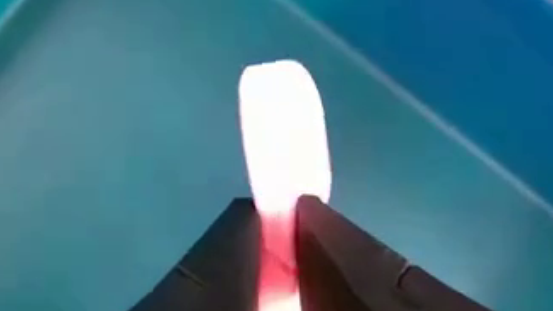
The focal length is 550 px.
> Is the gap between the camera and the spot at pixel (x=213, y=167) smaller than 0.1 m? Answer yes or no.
No.
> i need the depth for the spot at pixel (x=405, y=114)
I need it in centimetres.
Relative to the camera, the spot at pixel (x=405, y=114) sits at a depth of 18.3 cm.
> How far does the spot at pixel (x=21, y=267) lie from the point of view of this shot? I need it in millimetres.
The spot at pixel (x=21, y=267) appears at a camera distance of 150 mm.
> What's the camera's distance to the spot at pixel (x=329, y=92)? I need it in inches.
Looking through the camera, the spot at pixel (x=329, y=92) is about 7.0 in away.
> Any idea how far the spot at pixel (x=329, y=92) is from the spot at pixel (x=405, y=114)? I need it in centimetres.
Measured point to point, the spot at pixel (x=329, y=92) and the spot at pixel (x=405, y=114) are 2.7 cm apart.
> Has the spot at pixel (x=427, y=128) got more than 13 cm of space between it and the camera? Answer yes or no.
Yes.
